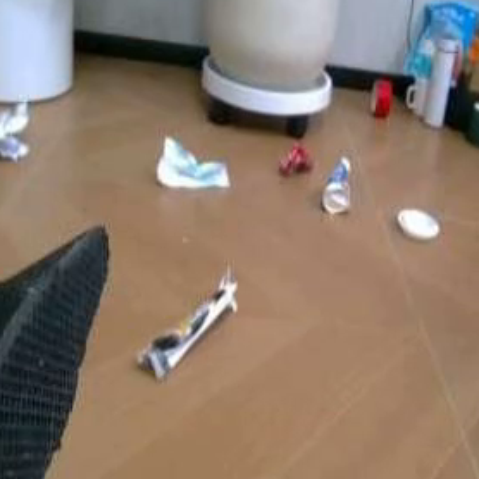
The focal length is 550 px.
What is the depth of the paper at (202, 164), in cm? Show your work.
True span ~ 15.5 cm
Opposite edges: (159, 161), (226, 167)
Span in the image = sqrt((226 - 159)**2 + (167 - 161)**2) = 67 px
Depth = focal length * true span / span in the image = 550 * 15.5 / 67 = 127.2 cm
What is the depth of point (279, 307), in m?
0.984
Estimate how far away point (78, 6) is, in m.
1.934
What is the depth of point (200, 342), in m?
0.880
